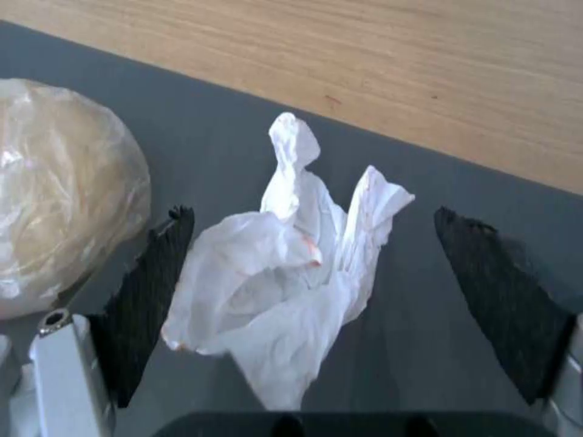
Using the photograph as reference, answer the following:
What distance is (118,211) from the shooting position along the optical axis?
0.458 feet

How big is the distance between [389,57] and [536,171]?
12.8 cm

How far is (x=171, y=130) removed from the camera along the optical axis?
19.8 centimetres

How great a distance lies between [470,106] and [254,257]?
0.666ft

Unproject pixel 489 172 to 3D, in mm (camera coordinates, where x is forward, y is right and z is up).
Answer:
(198, 135, 24)

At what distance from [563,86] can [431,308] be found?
0.23 meters

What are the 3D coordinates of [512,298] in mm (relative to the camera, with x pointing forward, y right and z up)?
(85, 64, -18)

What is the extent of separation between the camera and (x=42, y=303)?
13.2cm

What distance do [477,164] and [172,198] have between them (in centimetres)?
20.0

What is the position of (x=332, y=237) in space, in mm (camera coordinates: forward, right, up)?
(145, 20, -7)

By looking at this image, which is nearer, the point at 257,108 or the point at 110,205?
the point at 110,205

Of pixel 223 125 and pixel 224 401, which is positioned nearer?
pixel 224 401

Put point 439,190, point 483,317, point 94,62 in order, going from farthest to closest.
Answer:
point 94,62 > point 439,190 > point 483,317

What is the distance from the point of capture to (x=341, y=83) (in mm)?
232

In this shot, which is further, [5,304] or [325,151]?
[325,151]

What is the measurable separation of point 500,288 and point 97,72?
0.27 metres

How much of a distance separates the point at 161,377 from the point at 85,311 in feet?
0.23

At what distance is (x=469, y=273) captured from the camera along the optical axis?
0.334 feet

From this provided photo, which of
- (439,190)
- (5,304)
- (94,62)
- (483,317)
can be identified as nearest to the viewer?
(483,317)

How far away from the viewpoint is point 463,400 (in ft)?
0.44

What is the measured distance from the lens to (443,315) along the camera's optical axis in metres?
0.15

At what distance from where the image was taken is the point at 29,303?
0.421 ft

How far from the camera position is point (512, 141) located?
0.22 meters
